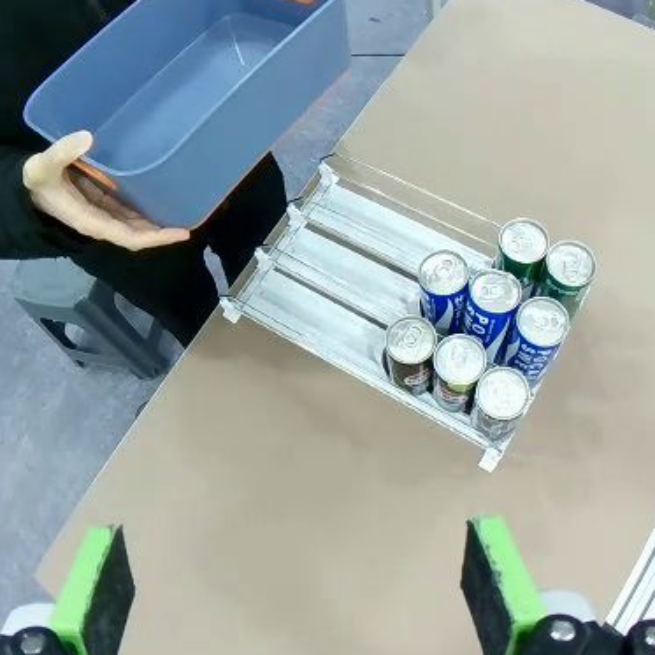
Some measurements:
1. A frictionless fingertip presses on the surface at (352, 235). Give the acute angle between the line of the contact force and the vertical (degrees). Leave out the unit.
3
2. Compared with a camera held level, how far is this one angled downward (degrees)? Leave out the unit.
67
